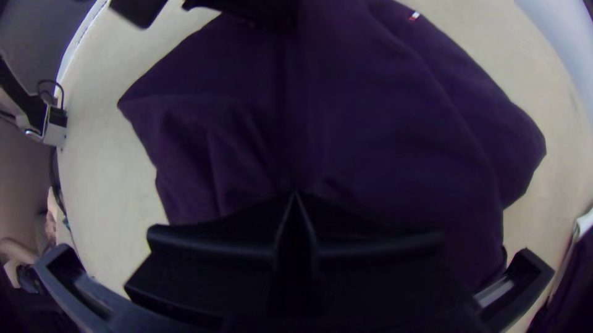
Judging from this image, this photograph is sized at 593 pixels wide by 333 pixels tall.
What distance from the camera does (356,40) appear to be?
0.143 metres

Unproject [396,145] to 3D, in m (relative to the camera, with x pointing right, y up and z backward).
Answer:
(0.065, -0.003, -0.127)

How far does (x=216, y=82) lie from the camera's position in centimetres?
16.1

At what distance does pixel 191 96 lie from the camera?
0.162 meters

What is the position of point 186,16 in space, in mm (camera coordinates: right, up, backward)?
(-126, 142, -186)

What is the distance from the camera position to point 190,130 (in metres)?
0.157

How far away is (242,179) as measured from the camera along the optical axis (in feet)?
0.466

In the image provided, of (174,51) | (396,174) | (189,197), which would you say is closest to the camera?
(396,174)

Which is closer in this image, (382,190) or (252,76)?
(382,190)

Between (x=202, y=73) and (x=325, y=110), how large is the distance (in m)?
0.111

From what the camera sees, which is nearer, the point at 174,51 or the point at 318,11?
the point at 318,11

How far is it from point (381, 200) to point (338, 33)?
4.92 inches

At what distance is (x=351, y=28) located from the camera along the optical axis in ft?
0.472

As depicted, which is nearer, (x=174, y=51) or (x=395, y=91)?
(x=395, y=91)

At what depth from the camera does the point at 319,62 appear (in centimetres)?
15.0

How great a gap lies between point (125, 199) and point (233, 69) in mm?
175

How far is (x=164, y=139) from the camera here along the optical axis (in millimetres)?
151

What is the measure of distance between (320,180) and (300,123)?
41 millimetres

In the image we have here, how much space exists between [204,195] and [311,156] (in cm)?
8.5

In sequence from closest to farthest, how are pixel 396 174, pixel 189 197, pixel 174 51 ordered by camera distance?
pixel 396 174
pixel 189 197
pixel 174 51

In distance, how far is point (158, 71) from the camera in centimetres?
17.3

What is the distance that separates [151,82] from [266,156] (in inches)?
5.74

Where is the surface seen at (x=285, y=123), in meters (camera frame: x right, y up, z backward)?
(-0.008, 0.013, -0.148)
